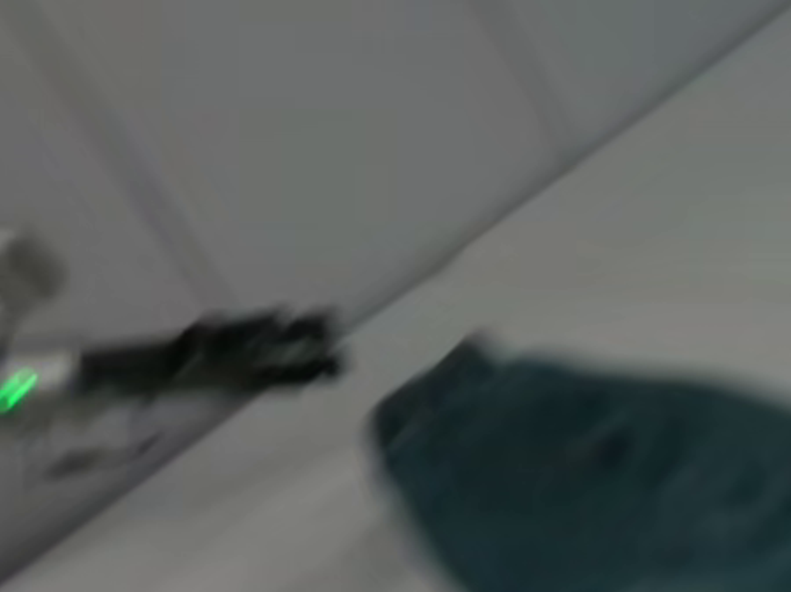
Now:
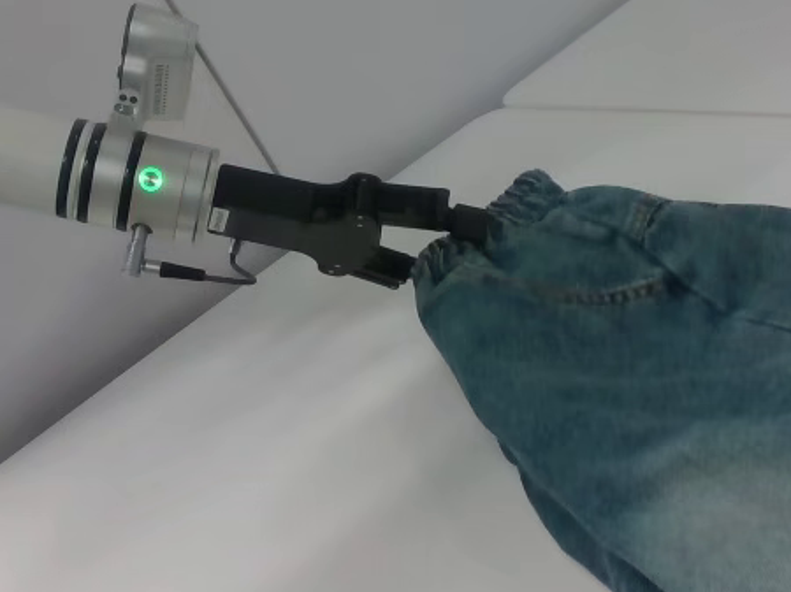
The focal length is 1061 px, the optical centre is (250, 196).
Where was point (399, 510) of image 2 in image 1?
out of view
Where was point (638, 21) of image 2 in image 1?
[584, 196]
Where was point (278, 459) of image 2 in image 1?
out of view
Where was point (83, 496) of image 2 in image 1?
out of view
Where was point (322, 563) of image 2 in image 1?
out of view
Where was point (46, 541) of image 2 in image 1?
out of view
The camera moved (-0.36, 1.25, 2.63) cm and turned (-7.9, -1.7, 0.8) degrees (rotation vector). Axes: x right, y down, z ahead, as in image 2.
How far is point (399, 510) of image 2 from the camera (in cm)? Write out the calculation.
In image 1: out of view, so can't triangulate
Depth ≈ 49.0 cm
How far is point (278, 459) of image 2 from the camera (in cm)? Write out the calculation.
In image 1: out of view, so can't triangulate
Depth ≈ 59.4 cm
